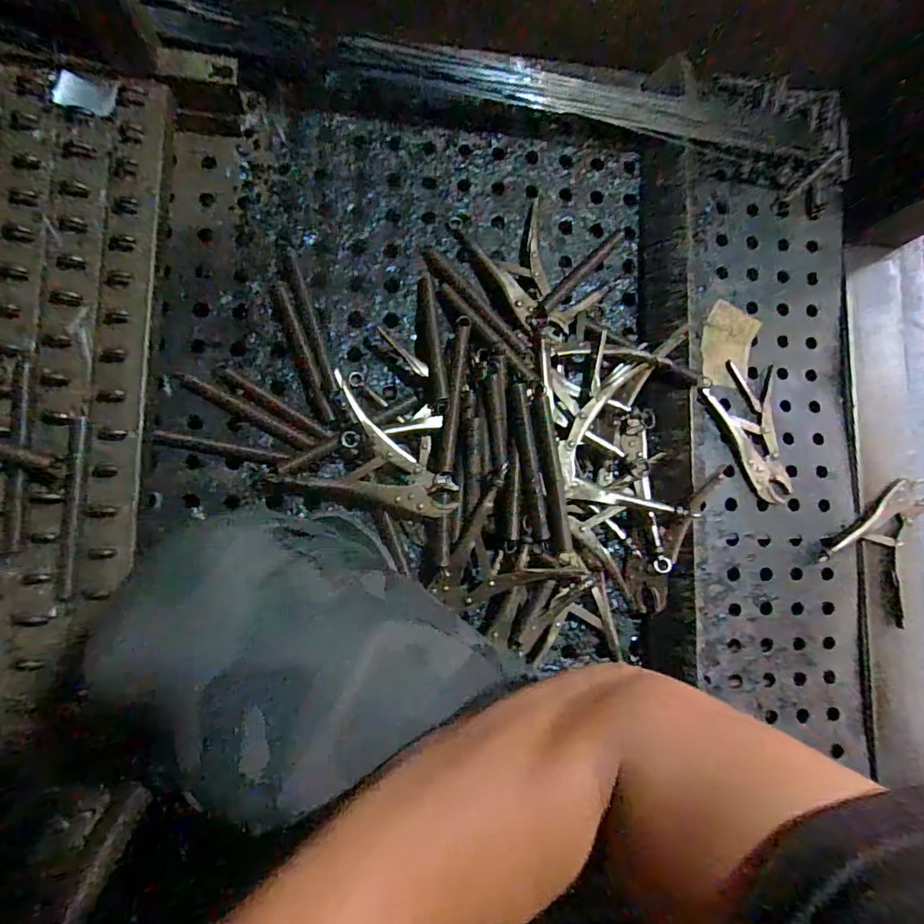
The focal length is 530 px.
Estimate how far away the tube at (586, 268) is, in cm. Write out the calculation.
Endpoints: (537, 314), (623, 231)
Physical size: about 17.1 cm
Size in the image = sqrt((623 - 537)^2 + (314 - 231)^2) = 120 px
Distance from the camera = focal length * physical size / size in the image = 530 * 17.1 / 120 = 75.5 cm
